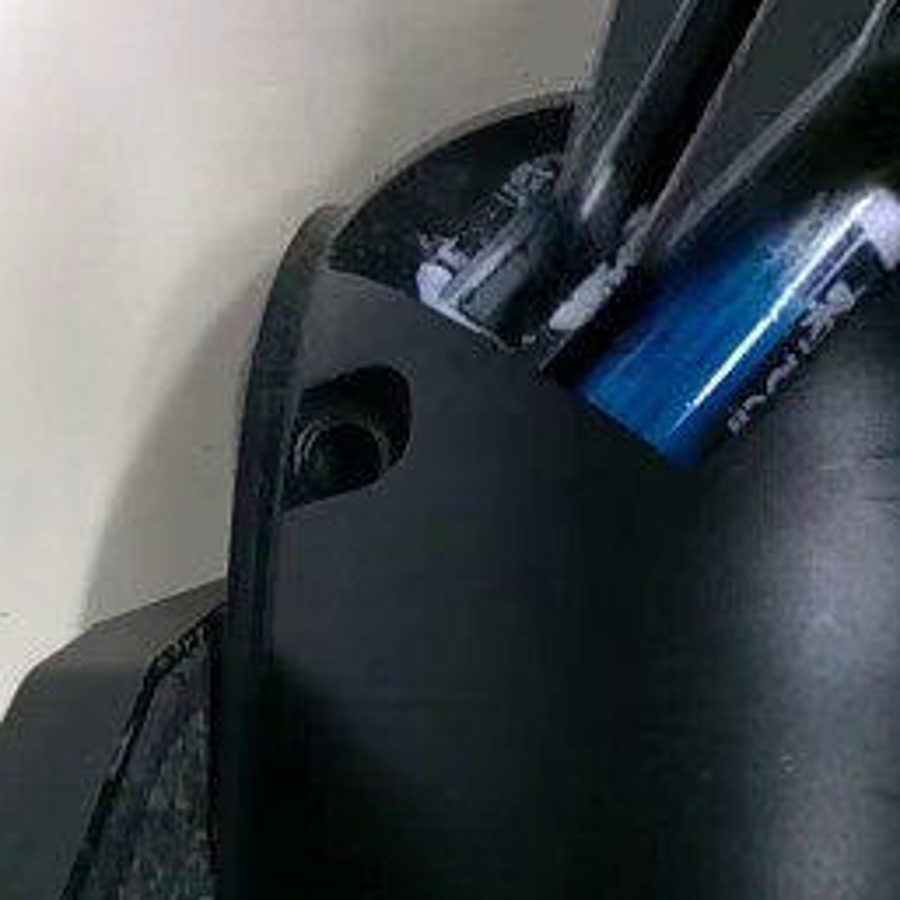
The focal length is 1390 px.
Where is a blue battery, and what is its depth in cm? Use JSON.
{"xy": [726, 330], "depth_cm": 8.6}
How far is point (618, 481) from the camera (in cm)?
8.6
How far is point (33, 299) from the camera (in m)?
0.110
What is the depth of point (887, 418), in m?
0.088
